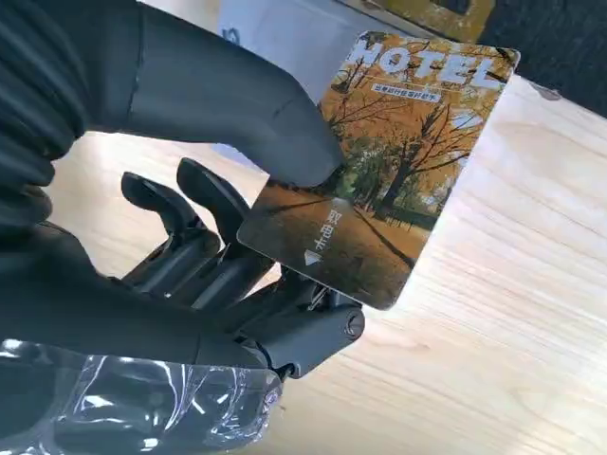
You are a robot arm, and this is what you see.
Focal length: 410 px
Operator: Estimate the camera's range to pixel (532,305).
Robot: Approximately 219 millimetres
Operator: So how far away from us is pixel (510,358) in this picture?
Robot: Approximately 239 millimetres
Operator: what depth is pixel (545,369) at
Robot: Approximately 237 millimetres
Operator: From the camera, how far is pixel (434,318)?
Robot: Approximately 239 millimetres
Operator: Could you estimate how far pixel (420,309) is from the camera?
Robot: Approximately 238 millimetres
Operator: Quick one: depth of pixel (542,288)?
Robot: Approximately 213 millimetres
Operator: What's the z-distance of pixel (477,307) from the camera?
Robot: Approximately 229 millimetres
